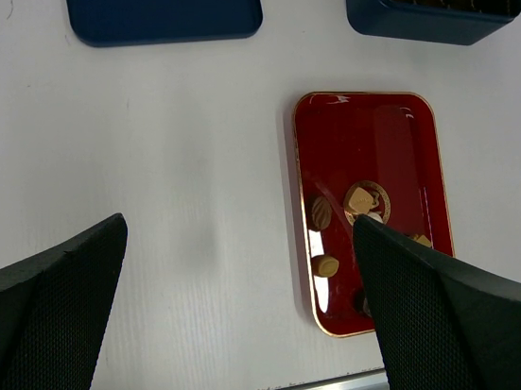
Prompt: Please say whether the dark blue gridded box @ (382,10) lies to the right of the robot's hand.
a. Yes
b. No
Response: a

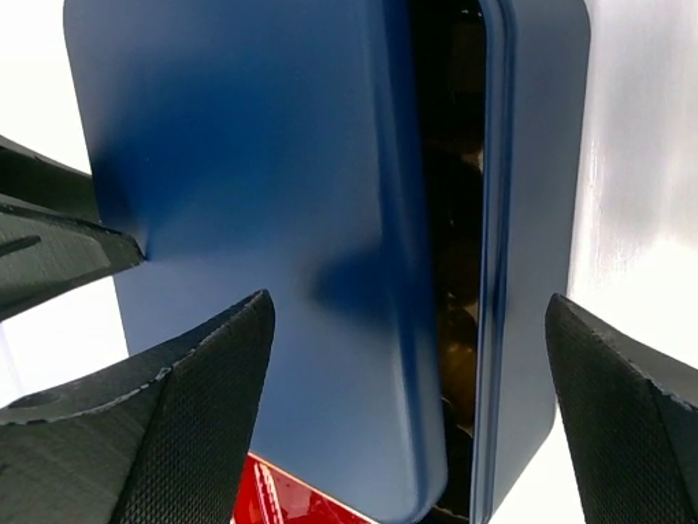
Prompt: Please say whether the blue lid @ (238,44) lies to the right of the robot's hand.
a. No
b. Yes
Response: a

